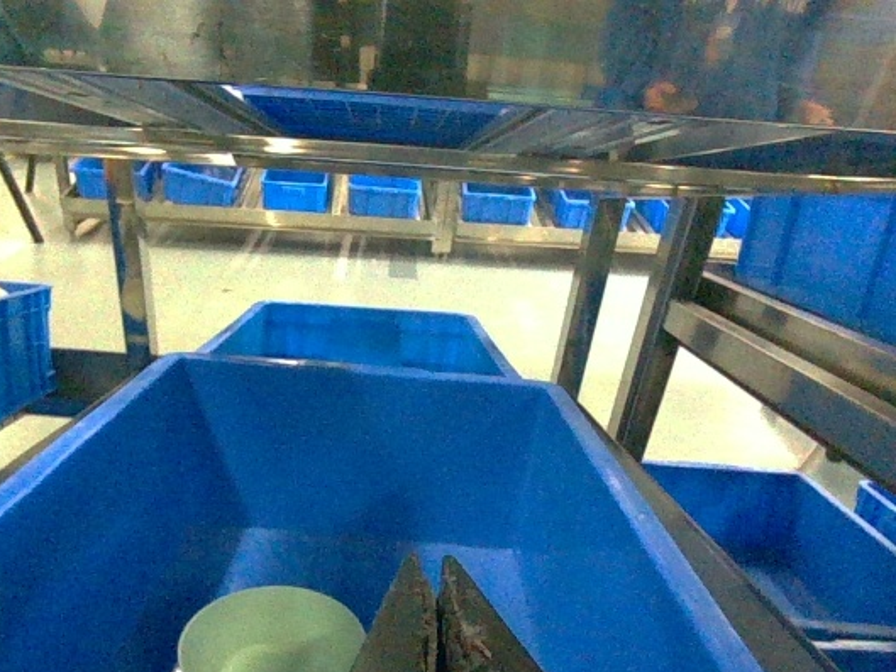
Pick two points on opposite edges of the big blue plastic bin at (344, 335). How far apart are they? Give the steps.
True size ≈ 33.0 cm
Opposite edges: (227, 327), (494, 346)
Size in the image = √((494 − 227)² + (346 − 327)²) = 268 px
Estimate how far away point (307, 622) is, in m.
0.50
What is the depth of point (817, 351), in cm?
68.6
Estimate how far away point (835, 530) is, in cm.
107.0
